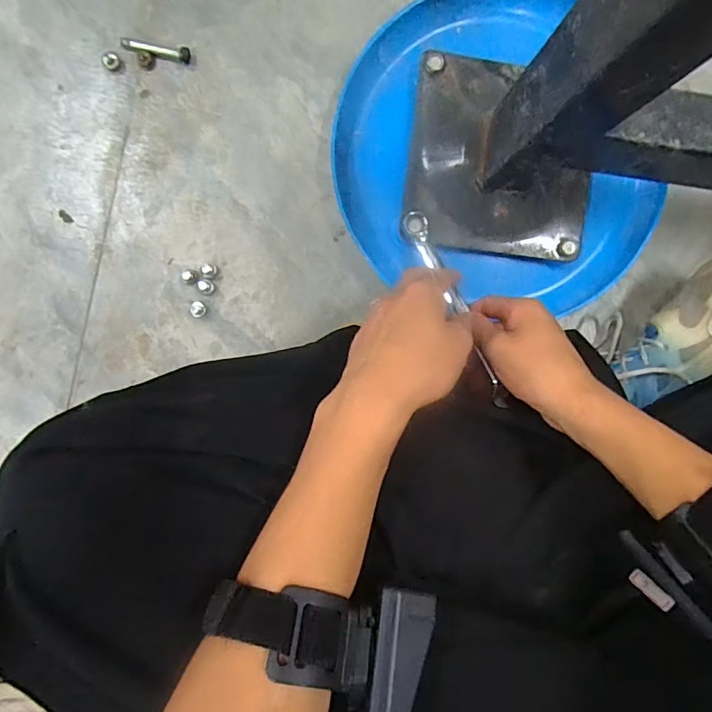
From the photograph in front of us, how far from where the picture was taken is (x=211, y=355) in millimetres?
441

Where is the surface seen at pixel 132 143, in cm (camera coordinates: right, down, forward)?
(-20.2, -19.2, 43.1)

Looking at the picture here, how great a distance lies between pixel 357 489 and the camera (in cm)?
22.7

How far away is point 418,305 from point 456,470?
12.6 cm

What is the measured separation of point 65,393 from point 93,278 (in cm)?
10.9

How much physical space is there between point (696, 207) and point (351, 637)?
18.74 inches

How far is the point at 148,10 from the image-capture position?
42.4cm

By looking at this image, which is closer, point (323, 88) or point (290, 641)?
point (290, 641)

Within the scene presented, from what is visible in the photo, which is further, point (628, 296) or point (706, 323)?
point (628, 296)

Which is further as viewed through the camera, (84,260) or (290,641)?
(84,260)

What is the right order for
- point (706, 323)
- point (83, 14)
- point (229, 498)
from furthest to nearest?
point (83, 14)
point (706, 323)
point (229, 498)

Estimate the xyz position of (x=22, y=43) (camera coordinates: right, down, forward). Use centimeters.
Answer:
(-29.3, -27.4, 41.9)

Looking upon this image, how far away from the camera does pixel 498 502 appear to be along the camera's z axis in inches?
13.26

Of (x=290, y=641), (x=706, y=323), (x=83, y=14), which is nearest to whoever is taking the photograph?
(x=290, y=641)

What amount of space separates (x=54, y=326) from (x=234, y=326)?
16.2 cm

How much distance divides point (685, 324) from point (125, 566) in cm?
42.9

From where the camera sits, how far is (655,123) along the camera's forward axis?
317mm

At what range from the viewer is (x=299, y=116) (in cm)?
43.4

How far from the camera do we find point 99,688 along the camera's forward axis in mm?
220

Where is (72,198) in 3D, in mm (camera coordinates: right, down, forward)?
(-257, -143, 432)

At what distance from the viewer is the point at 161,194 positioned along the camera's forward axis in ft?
1.43

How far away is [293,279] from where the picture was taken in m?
0.44

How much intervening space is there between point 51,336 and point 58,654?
0.30 meters
